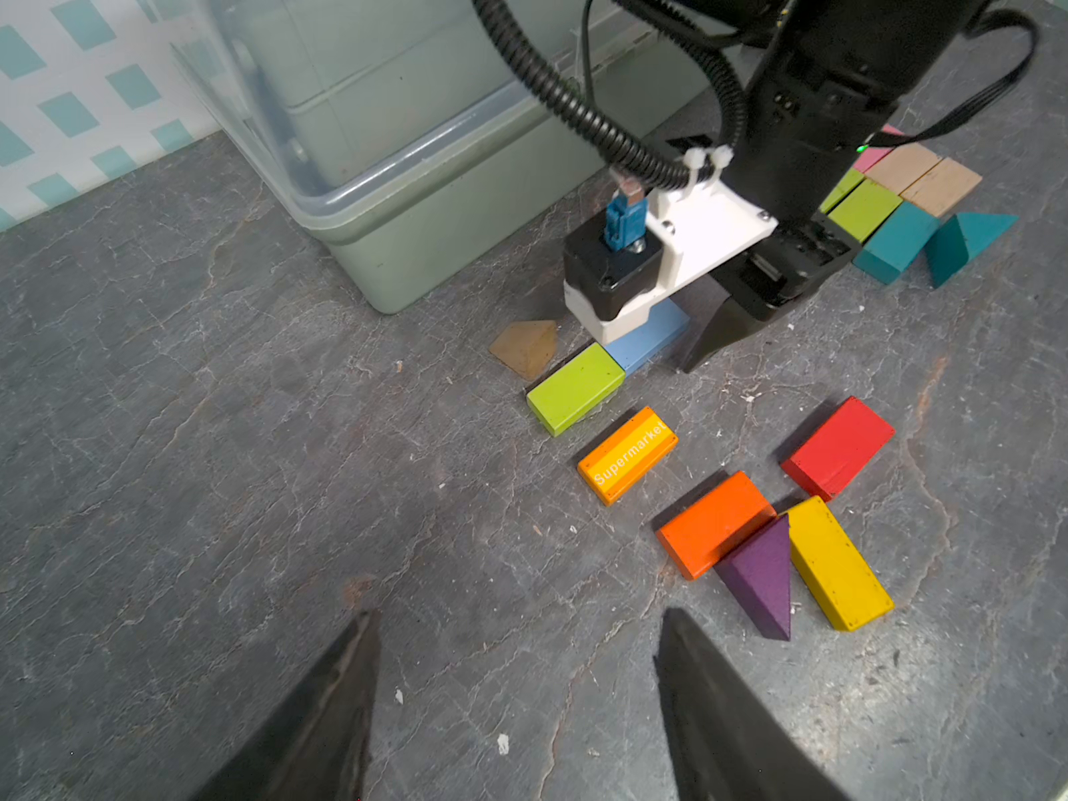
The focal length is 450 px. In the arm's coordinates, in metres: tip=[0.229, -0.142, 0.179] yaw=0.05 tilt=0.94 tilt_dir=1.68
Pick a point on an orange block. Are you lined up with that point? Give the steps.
Orange block: pixel (712, 526)
Spot straight below the gripper: (544, 635)
Error right in the picture ≈ 0.097 m
Error up in the picture ≈ 0.050 m
Picture right, in the arm's axes = (cos(yaw), sin(yaw)) = (cos(0.05), sin(0.05)) = (0.999, 0.050)
Picture up, in the arm's axes = (-sin(yaw), cos(yaw)) = (-0.050, 0.999)
Move = error right · picture right + error up · picture up = 0.097 · (0.999, 0.050) + 0.050 · (-0.050, 0.999) = (0.094, 0.055) m
New position = tip + move = (0.229, -0.142) + (0.094, 0.055) = (0.323, -0.087) m
Length of the move = √(0.094² + 0.055²) = 0.109 m
Lined up (within 0.02 m)? 0.109 ≥ 0.02, so no
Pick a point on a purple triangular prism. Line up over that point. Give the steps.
Purple triangular prism: pixel (752, 571)
Spot straight below the gripper: (544, 635)
Error right in the picture ≈ 0.108 m
Error up in the picture ≈ 0.027 m
Picture right, in the arm's axes = (cos(yaw), sin(yaw)) = (cos(0.05), sin(0.05)) = (0.999, 0.050)
Picture up, in the arm's axes = (-sin(yaw), cos(yaw)) = (-0.050, 0.999)
Move = error right · picture right + error up · picture up = 0.108 · (0.999, 0.050) + 0.027 · (-0.050, 0.999) = (0.107, 0.032) m
New position = tip + move = (0.229, -0.142) + (0.107, 0.032) = (0.336, -0.110) m
Length of the move = √(0.107² + 0.032²) = 0.112 m
Lined up to begin with (within 0.02 m)? 0.112 ≥ 0.02, so no
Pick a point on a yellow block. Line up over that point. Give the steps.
Yellow block: pixel (850, 593)
Spot straight below the gripper: (544, 635)
Error right in the picture ≈ 0.160 m
Error up in the picture ≈ 0.017 m
Picture right, in the arm's axes = (cos(yaw), sin(yaw)) = (cos(0.05), sin(0.05)) = (0.999, 0.050)
Picture up, in the arm's axes = (-sin(yaw), cos(yaw)) = (-0.050, 0.999)
Move = error right · picture right + error up · picture up = 0.160 · (0.999, 0.050) + 0.017 · (-0.050, 0.999) = (0.159, 0.025) m
New position = tip + move = (0.229, -0.142) + (0.159, 0.025) = (0.388, -0.117) m
Length of the move = √(0.159² + 0.025²) = 0.161 m
Lined up to begin with (within 0.02 m)? 0.161 ≥ 0.02, so no
